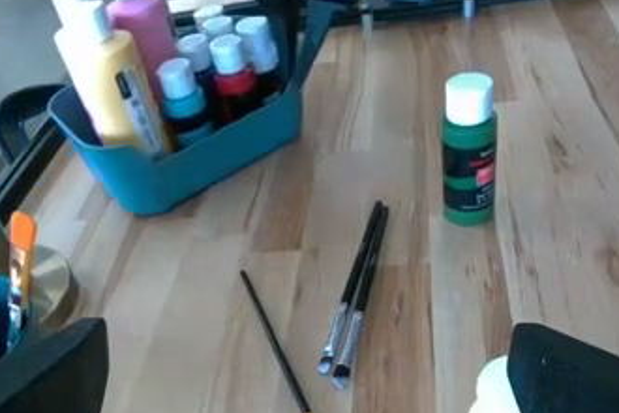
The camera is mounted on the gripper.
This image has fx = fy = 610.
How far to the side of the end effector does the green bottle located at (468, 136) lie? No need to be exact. Right by 12 cm
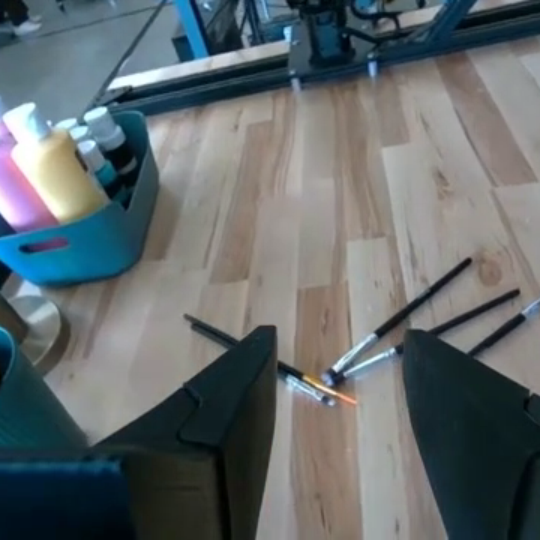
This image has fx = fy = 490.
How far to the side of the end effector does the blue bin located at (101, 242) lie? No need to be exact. Left by 19 cm
